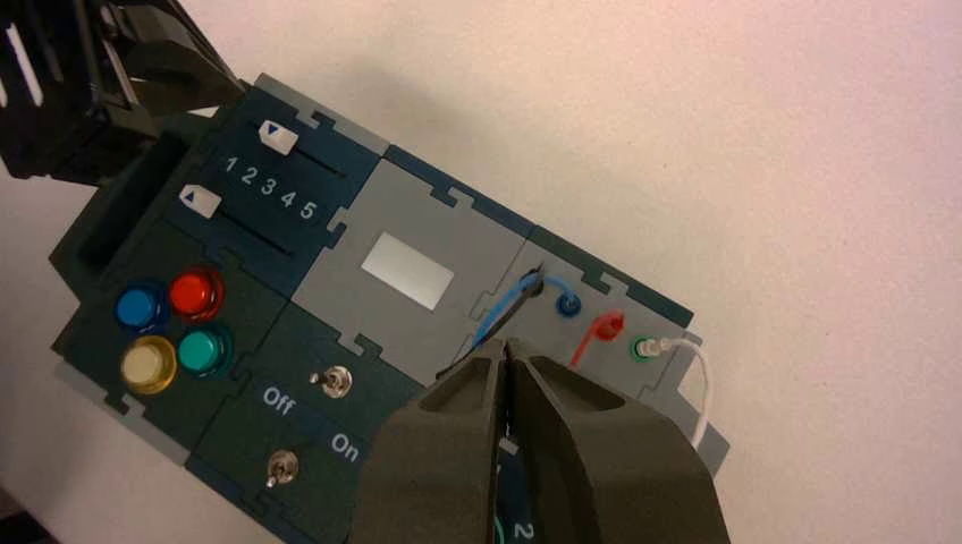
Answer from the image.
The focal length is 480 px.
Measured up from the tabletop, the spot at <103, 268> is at eight centimetres.
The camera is thirty-five centimetres above the tabletop.
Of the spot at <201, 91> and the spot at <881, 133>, the spot at <881, 133> is lower.
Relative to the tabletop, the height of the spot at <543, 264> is nine centimetres.
